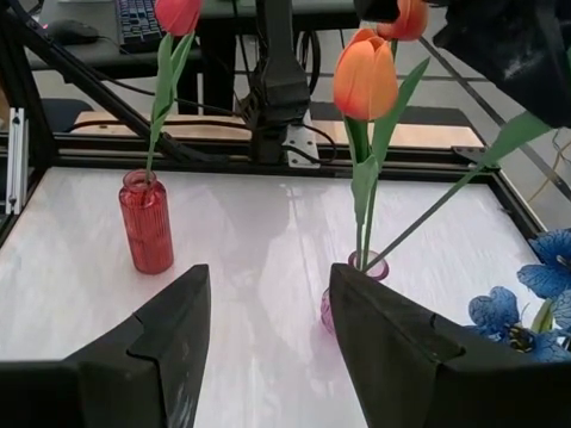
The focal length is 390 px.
Query: If the camera were rotated 180 degrees about its viewing axis, would the leaf at (386, 123) appear to the right of the gripper?
Result: No
Query: Which of the orange tulip at (365, 85) or the red vase at (142, 196) does not have the other one to its left, from the camera's view?
Result: The red vase
Query: If I tell a helper to swap the red vase at (142, 196) with the orange tulip at (365, 85), in which direction would they carry the orange tulip at (365, 85) across the image, right or left?
Result: Left
